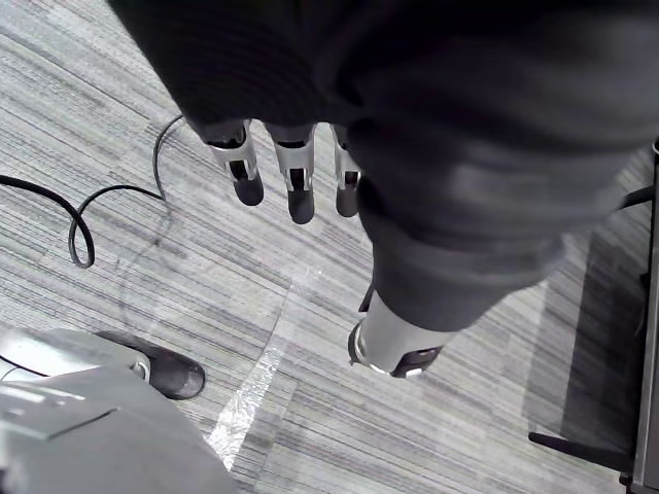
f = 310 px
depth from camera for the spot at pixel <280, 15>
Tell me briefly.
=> 57 mm.
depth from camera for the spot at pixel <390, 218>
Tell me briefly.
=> 78 mm.
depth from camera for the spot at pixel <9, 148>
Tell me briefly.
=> 519 mm.
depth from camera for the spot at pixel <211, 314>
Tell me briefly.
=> 591 mm.
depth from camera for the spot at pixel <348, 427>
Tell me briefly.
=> 658 mm.
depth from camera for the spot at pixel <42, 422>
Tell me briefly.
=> 162 mm.
